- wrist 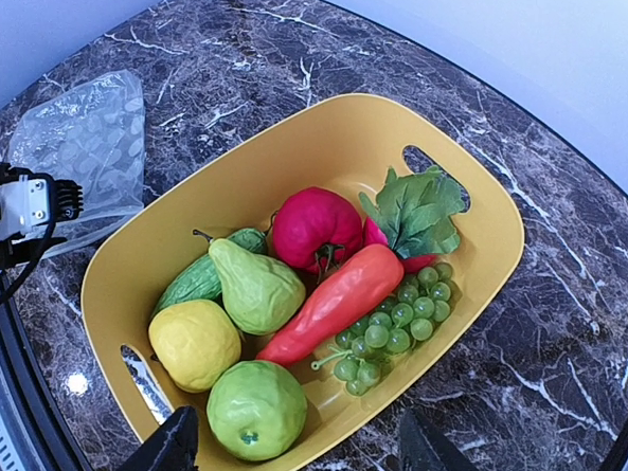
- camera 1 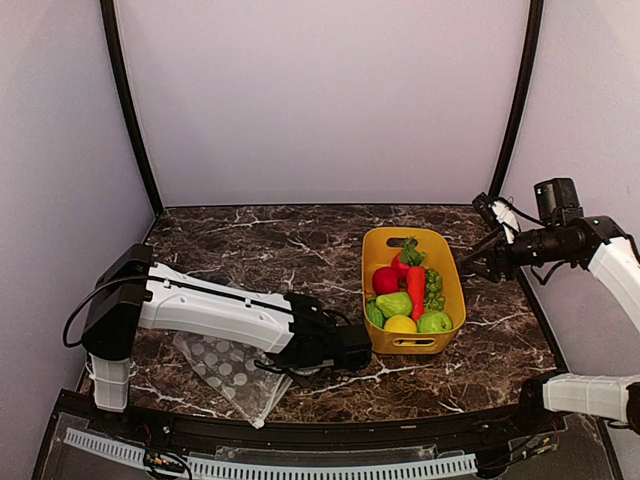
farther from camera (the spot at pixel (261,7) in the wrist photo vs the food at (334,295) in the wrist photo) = The spot at pixel (261,7) in the wrist photo
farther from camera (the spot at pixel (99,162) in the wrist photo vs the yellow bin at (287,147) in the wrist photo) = The spot at pixel (99,162) in the wrist photo
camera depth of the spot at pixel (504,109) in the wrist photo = 459mm
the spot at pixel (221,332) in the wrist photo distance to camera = 265mm
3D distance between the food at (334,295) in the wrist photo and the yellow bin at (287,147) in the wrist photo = 133mm
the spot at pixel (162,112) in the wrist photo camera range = 475mm
